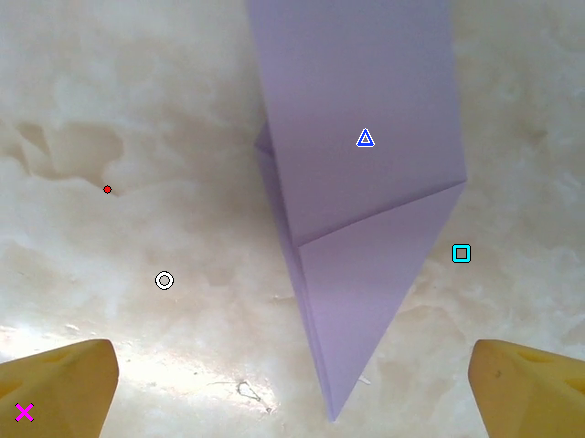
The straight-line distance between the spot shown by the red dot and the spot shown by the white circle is 45 mm.
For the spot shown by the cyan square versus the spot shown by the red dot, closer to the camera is the spot shown by the red dot.
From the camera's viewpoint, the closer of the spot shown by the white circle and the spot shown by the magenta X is the spot shown by the magenta X.
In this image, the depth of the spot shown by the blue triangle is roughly 168 mm.
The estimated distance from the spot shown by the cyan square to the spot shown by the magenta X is 180 mm.
